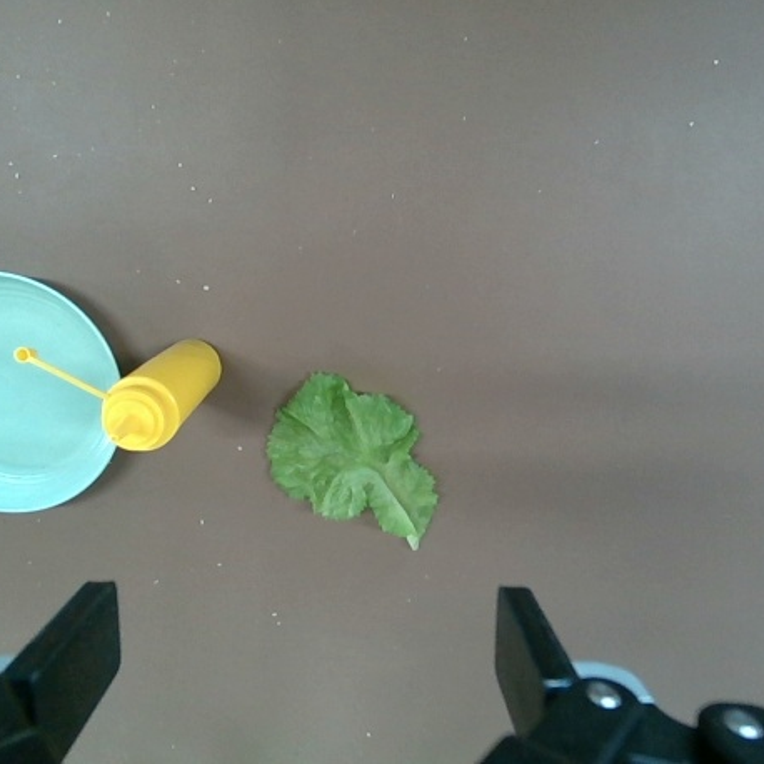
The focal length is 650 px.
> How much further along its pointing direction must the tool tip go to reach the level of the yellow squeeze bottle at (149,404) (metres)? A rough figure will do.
0.22 metres
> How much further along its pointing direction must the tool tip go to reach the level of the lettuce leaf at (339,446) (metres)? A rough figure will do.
0.37 metres
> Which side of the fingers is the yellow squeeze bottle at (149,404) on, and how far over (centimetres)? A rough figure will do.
left by 11 centimetres
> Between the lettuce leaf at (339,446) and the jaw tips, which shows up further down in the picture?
the jaw tips
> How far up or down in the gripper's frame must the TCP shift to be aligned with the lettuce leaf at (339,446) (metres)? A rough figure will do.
down by 0.05 metres
